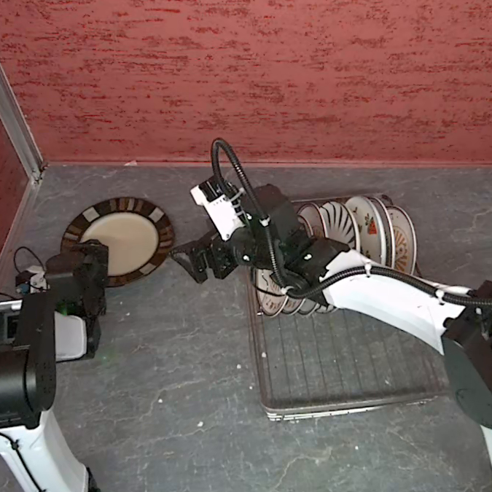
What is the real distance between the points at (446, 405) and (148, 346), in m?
0.525
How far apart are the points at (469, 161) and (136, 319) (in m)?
0.866
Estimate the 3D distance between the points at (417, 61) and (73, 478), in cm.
93.0
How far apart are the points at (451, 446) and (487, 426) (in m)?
0.329
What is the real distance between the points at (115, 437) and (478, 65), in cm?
97.3
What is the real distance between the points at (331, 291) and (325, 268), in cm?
3.0
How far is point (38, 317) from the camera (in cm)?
54.3
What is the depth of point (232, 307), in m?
1.001
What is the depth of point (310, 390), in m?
0.890
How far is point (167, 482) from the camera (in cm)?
80.6
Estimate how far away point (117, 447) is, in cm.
84.0
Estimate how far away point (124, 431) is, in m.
0.854
